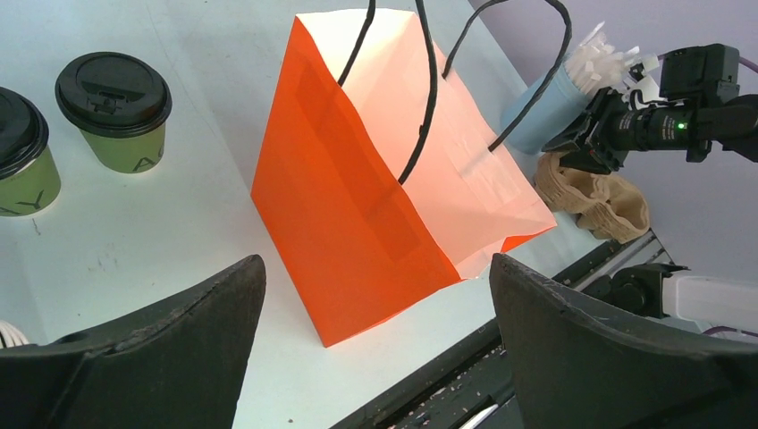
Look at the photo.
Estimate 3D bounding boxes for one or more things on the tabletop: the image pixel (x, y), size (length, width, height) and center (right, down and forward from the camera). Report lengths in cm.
green coffee cup: [121, 105]; [8.3, 7.7, 12.0]; [-26.1, -9.0, 39.2] cm

